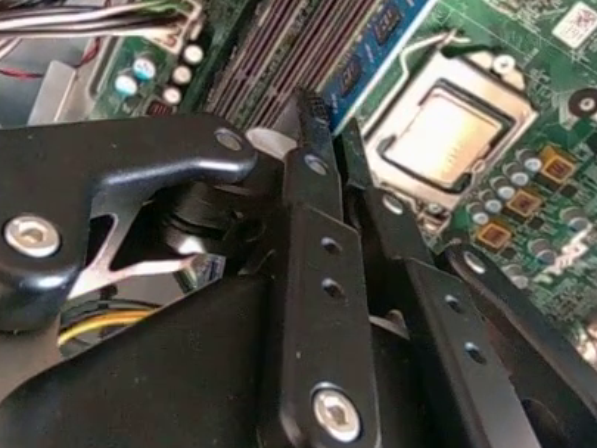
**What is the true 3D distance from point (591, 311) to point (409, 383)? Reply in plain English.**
I get 22.2 centimeters.

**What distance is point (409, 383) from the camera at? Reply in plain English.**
The camera is 8.8 centimeters from point (409, 383).

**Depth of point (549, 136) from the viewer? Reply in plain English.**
22.1 centimeters, roughly.

